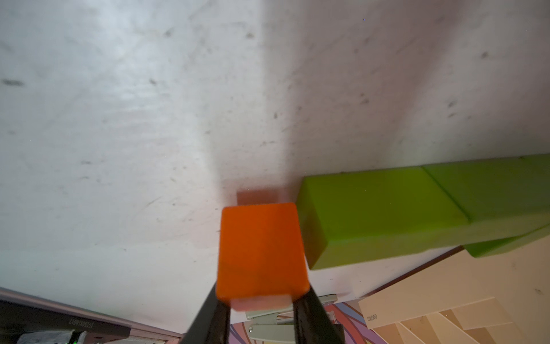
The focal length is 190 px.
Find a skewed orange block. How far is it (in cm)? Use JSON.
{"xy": [262, 271], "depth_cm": 6.8}
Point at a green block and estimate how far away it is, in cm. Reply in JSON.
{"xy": [371, 215], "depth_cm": 7.5}
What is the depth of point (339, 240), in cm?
6.9
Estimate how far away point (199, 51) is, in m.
0.05
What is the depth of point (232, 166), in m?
0.08
